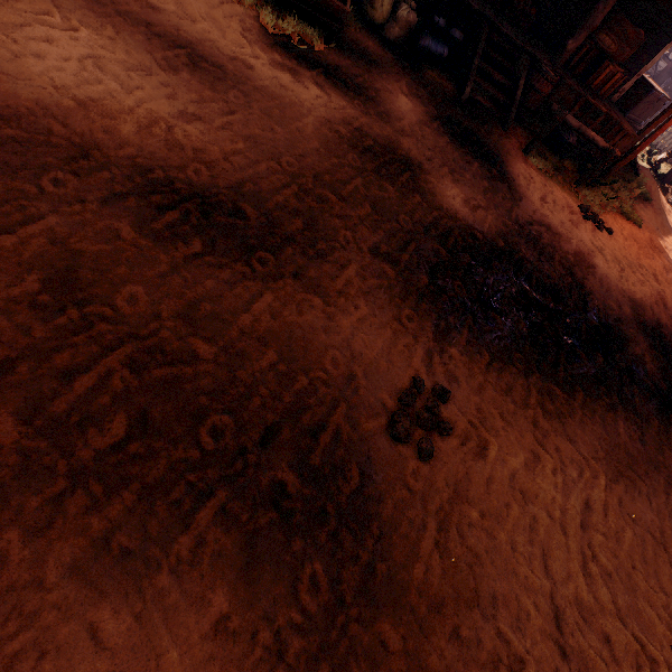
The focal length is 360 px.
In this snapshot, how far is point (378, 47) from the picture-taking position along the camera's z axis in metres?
6.63

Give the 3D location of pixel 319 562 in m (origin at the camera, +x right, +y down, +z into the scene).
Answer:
(-0.09, 1.27, 1.96)

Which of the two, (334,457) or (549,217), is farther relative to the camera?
(549,217)

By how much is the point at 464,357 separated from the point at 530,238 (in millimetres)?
3254

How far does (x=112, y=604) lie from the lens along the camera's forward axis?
1536 mm

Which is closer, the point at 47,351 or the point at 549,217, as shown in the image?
the point at 47,351

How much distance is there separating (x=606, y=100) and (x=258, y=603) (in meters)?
13.3

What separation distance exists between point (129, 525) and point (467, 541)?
2.10 metres

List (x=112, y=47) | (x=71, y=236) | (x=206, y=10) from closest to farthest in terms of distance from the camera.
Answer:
(x=71, y=236), (x=112, y=47), (x=206, y=10)

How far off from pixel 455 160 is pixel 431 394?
433 cm

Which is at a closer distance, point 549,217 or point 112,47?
point 112,47

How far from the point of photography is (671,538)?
11.2ft

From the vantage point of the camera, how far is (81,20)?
3.37 metres

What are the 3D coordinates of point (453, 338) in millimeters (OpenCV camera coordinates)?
(1140, 32, 3466)

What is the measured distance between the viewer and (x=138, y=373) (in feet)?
6.76

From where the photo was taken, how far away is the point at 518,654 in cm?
219

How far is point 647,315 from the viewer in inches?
241

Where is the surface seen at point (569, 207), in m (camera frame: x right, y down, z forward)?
(4.63, -2.53, 7.11)

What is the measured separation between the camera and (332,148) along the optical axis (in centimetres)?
420

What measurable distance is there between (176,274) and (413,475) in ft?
7.09

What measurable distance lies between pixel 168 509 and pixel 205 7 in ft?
18.5

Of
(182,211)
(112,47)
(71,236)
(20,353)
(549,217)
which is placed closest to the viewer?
(20,353)

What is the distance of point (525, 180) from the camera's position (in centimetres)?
666
